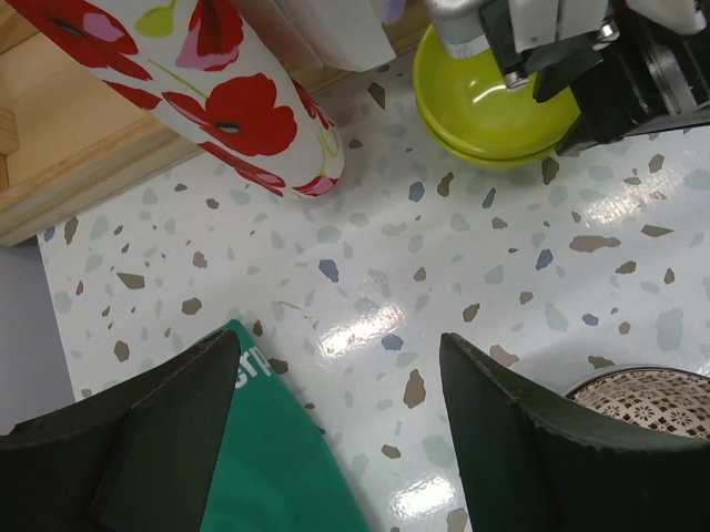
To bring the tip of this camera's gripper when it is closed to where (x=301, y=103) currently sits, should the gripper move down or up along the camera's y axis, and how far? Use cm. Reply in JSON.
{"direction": "up", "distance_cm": 11.1}

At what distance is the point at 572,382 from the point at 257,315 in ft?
0.76

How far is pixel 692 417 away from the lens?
0.23 m

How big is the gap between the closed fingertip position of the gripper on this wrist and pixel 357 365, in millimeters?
175

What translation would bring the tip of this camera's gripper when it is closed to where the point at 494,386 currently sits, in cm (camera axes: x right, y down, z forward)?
(3.7, 0.1, -5.3)

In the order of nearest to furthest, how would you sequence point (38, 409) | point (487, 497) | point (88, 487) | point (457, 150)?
point (88, 487) → point (487, 497) → point (457, 150) → point (38, 409)

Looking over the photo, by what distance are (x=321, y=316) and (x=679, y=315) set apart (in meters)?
0.24

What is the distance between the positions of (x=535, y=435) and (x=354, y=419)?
25.4 cm

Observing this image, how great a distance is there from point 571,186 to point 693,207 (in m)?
0.08

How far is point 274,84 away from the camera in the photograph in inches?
7.85

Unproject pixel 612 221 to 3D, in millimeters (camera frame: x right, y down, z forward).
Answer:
(170, -33, 291)

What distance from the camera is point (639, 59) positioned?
0.12m

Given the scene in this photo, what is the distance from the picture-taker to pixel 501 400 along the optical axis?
0.09 metres

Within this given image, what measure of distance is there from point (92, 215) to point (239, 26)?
0.31 m

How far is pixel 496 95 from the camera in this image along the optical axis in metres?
0.30

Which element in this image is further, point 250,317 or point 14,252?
point 14,252

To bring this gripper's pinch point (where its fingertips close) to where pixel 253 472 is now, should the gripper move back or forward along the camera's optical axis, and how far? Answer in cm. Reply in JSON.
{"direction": "forward", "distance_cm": 11.7}

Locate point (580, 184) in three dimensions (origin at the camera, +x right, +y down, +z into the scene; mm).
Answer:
(153, -60, 301)

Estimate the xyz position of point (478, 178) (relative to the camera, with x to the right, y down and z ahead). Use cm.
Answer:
(8.6, -6.7, 31.9)

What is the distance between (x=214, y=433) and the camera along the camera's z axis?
124 millimetres

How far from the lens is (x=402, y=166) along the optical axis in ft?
1.10

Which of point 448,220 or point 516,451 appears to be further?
point 448,220

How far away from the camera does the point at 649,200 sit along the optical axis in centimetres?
28.8

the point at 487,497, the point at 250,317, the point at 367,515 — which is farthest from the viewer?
the point at 250,317

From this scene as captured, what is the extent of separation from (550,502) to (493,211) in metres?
0.27

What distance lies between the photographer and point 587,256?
29.1 centimetres
